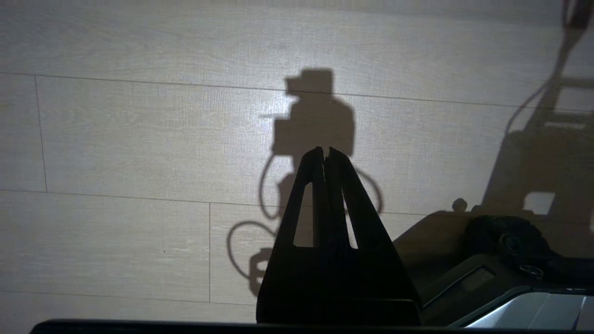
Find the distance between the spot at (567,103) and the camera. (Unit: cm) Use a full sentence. The photo places the spot at (567,103) at a depth of 49.5 centimetres.
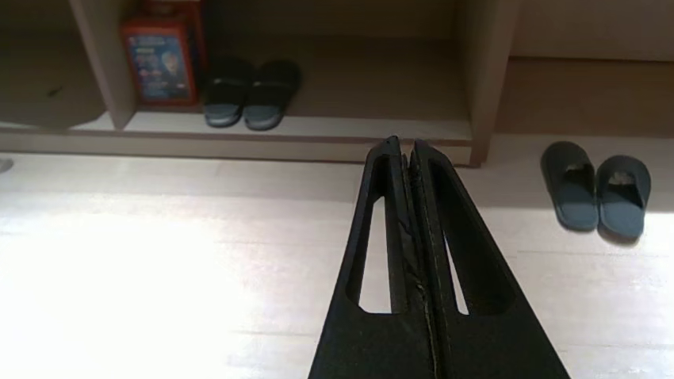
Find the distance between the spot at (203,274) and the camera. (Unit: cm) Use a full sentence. The photo places the spot at (203,274) at a depth of 94.7 centimetres.
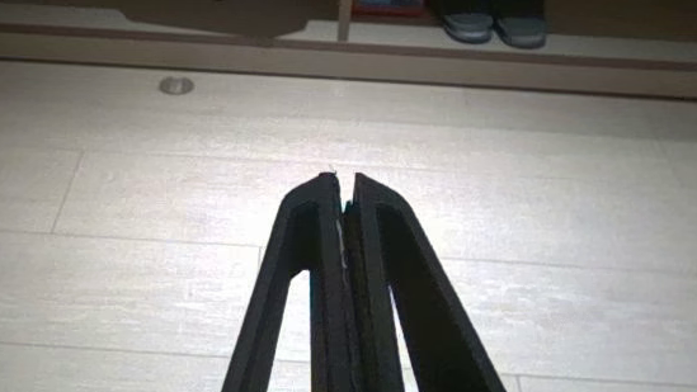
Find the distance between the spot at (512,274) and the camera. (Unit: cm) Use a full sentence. The photo places the spot at (512,274) at a depth of 112.2 centimetres.
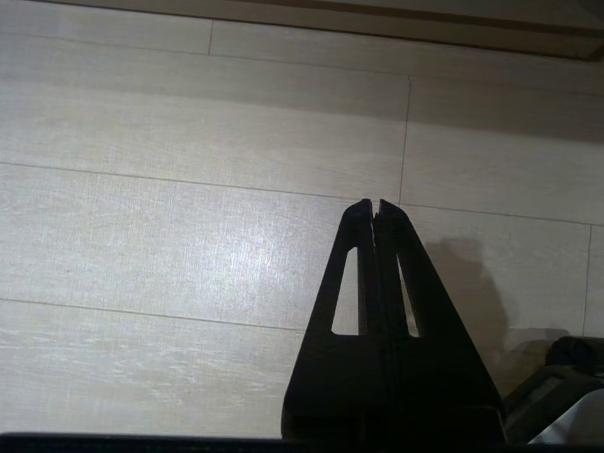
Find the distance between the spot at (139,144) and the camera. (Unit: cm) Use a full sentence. The photo places the spot at (139,144) at a depth of 62.6 centimetres.
